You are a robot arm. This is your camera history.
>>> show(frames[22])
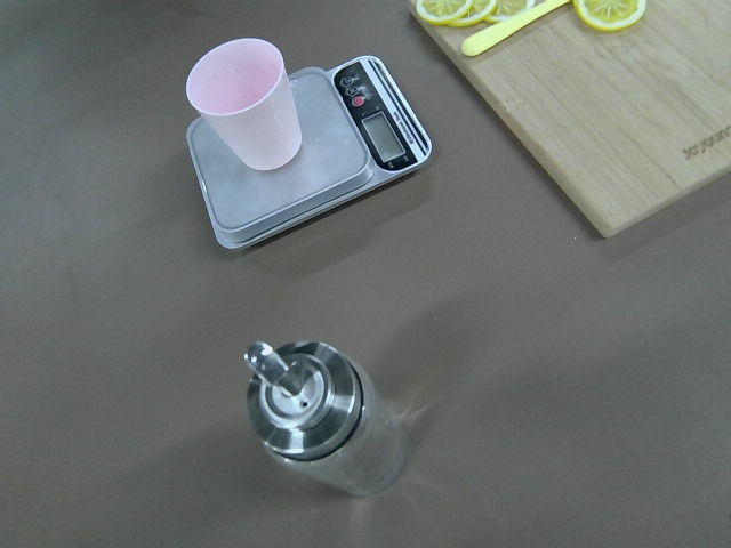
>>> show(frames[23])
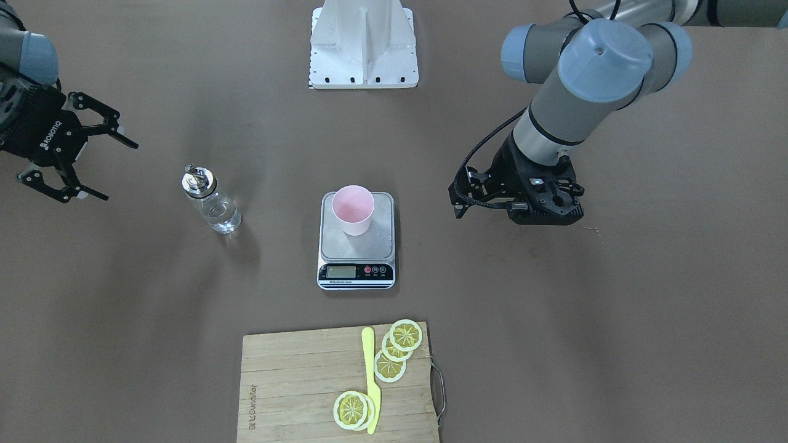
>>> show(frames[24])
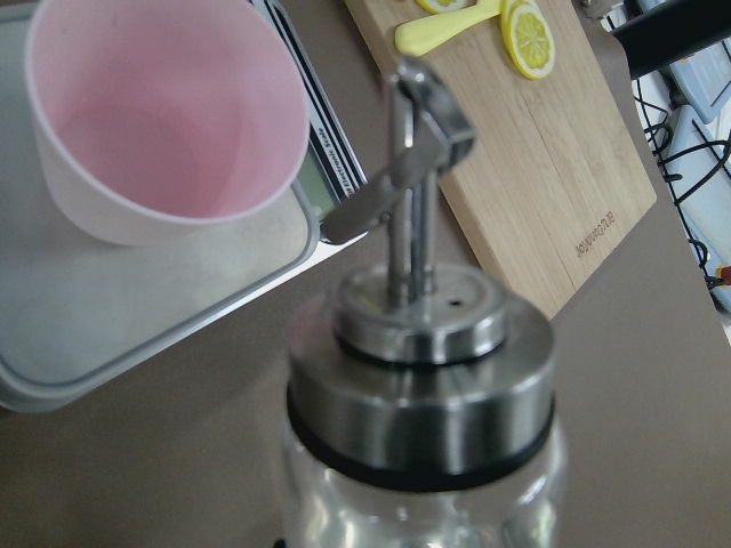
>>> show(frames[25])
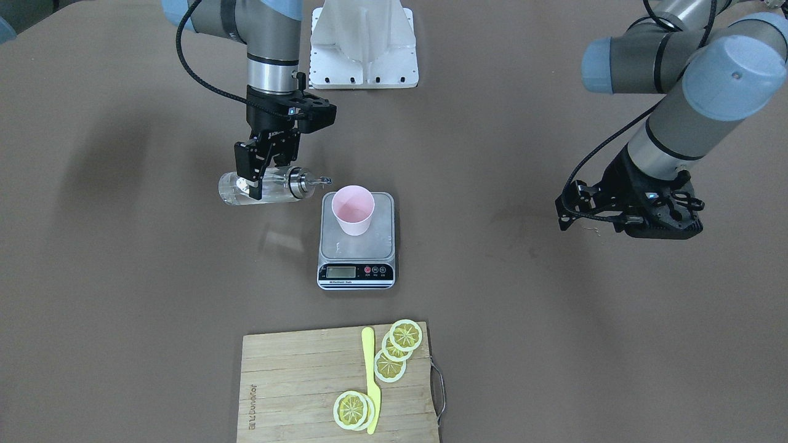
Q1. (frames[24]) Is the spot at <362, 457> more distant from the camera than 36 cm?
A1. no

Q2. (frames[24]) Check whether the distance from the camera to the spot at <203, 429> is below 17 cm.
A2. no

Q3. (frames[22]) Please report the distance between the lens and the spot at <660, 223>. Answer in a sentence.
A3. Along the camera's viewing axis, the spot at <660, 223> is 40.9 cm out.

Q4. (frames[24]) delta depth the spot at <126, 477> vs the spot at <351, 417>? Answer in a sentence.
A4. The difference in camera distance, the spot at <126, 477> minus the spot at <351, 417>, is 7.3 cm.

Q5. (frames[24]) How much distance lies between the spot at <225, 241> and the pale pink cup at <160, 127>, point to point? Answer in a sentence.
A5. Measured in 3D, the distance from the spot at <225, 241> to the pale pink cup at <160, 127> is 5.4 cm.

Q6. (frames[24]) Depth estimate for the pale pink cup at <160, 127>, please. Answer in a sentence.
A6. The pale pink cup at <160, 127> has a depth from the camera of 21.3 cm.

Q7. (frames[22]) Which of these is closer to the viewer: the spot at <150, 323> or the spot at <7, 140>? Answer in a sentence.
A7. Between the spot at <150, 323> and the spot at <7, 140>, the lens is nearest to the spot at <150, 323>.

